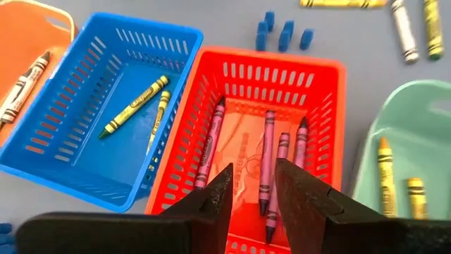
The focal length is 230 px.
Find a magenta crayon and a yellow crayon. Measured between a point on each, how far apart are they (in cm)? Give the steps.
Magenta crayon: pixel (270, 119), depth ≈ 20.6 cm
Yellow crayon: pixel (162, 81), depth ≈ 23.2 cm
Difference in the image plane ≈ 11.2 cm
Depth difference = 23.2 − 20.6 = 2.6 cm
Total distance = √(difference in the image plane² + depth difference²) = √(11.2² + 2.6²) = 11.5 cm
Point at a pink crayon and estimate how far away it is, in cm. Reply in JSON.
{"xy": [218, 116], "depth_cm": 21.1}
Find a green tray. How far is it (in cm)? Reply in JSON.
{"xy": [412, 122], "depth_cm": 18.3}
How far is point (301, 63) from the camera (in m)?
0.171
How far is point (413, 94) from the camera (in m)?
0.160
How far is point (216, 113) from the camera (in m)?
0.212
